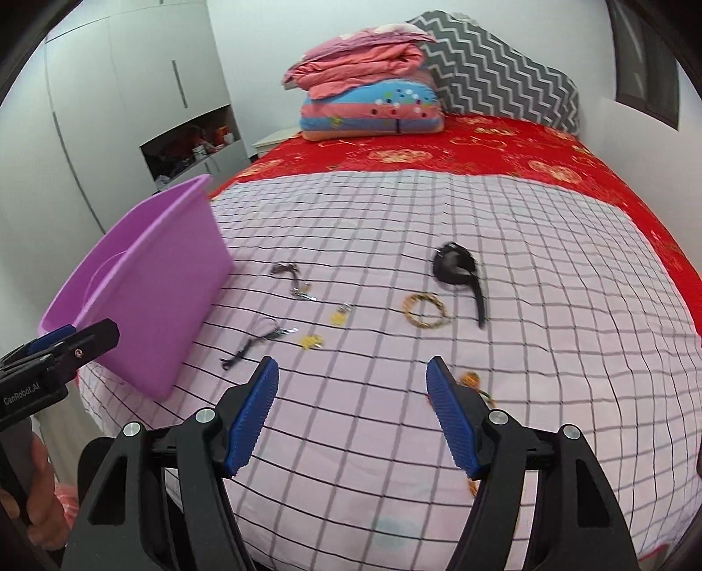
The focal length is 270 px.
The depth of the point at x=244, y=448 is 2.7 in.
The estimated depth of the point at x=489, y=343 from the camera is 11.8 in.
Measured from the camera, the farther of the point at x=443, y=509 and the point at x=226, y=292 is the point at x=226, y=292.
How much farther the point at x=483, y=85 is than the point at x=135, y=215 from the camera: 27.2 in.
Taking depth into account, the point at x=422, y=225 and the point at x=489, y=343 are 11.2 in apart.
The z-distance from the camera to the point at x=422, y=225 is 19.8 in.
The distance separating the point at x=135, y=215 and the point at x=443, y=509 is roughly 27.4 in.
